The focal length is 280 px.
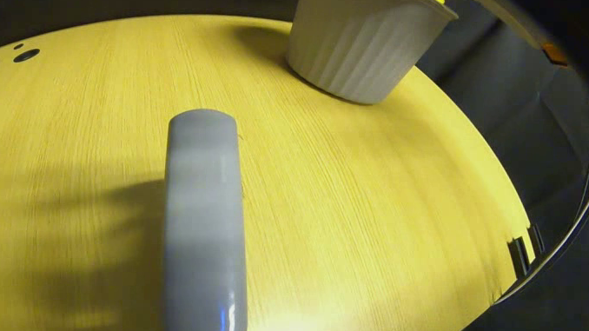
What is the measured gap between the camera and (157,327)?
14.2 centimetres

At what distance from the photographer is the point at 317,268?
0.219 meters

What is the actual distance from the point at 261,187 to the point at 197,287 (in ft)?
0.573

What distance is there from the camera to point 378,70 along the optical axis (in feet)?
1.160

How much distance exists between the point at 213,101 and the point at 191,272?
10.80 inches

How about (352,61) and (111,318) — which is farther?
(352,61)

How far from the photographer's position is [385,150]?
36.3cm

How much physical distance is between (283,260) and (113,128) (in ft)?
0.742

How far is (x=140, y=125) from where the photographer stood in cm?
25.8

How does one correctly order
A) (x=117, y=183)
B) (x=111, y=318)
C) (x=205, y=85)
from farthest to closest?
(x=205, y=85)
(x=117, y=183)
(x=111, y=318)

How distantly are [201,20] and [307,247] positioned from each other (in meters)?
0.562

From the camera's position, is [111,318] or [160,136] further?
[160,136]

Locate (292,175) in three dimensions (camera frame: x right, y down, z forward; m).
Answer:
(-0.002, 0.012, 0.276)

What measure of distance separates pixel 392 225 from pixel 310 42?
11.43 inches

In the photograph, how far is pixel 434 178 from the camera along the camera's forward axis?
0.371 metres

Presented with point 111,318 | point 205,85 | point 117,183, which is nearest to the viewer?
point 111,318

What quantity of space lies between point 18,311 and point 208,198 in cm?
19.5

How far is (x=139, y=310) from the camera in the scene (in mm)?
145

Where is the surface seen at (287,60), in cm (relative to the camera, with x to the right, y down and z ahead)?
(0.1, -20.0, 44.0)

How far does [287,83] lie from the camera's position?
395mm

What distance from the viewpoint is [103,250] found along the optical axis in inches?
6.43

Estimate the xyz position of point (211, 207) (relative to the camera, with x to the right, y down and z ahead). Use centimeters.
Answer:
(-3.1, 1.7, 9.9)

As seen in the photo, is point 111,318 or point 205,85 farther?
point 205,85
